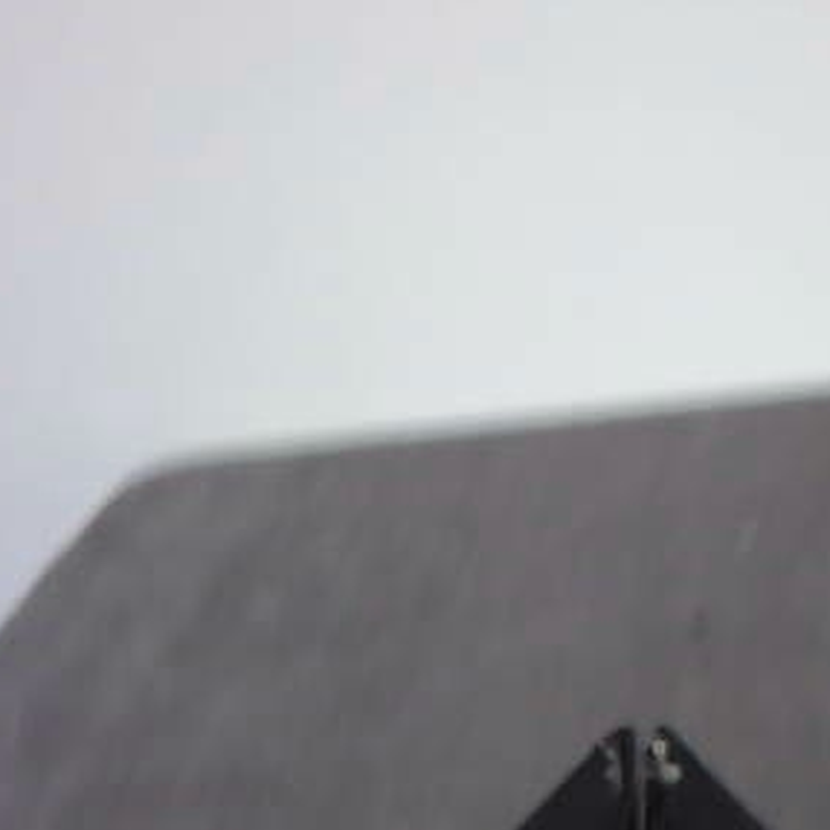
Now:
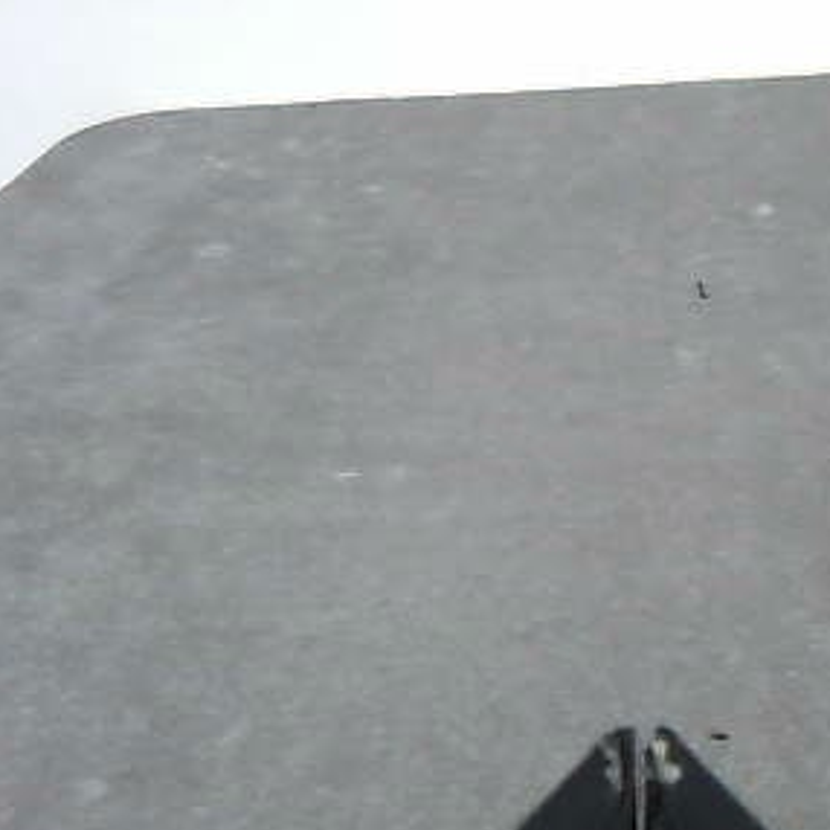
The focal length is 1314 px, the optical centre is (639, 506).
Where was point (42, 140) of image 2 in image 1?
[100, 487]
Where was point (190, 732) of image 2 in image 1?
out of view
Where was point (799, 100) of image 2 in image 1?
[774, 419]
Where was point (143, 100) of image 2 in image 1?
[192, 447]
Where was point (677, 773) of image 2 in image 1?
on the gripper
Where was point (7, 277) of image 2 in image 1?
[81, 637]
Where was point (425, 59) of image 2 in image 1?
[441, 400]
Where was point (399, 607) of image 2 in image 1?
out of view
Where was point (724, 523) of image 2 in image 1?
out of view
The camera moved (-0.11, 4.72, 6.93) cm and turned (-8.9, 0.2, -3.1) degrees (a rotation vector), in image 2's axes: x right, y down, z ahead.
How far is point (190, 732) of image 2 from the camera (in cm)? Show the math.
In image 1: out of view, so can't triangulate
Depth ≈ 31.4 cm
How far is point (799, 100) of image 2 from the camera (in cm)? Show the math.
In image 1: (774, 419)
Lens distortion: small
Corrected for the turn = (774, 419) rotated by (8.9, -0.2, 3.1) degrees = (783, 218)
Parallax in y = 218 − 100 = 118 px
Pixels from centre = 218 − 506 = -288 px
Depth = (focal length × move down − pixels from centre × move ahead) ÷ parallax = (1314 × 4.72 − (-288) × 6.93) ÷ 118 = (6202.08 − (-1995.84)) ÷ 118 = 8197.92 ÷ 118 = 69.5 cm
